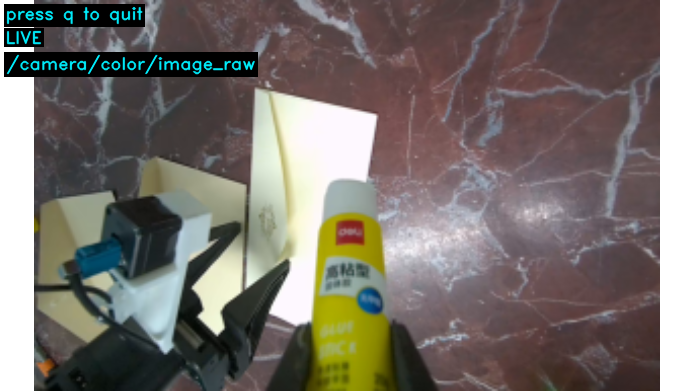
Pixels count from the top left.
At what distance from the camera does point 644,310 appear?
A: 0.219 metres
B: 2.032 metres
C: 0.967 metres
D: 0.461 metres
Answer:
A
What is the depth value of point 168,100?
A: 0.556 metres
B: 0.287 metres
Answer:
B
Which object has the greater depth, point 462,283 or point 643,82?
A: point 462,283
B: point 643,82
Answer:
A
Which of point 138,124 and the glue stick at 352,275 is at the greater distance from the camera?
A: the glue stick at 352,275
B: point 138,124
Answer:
B
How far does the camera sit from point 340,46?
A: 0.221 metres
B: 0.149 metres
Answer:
A
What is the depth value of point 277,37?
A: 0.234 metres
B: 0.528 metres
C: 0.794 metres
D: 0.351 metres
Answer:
A
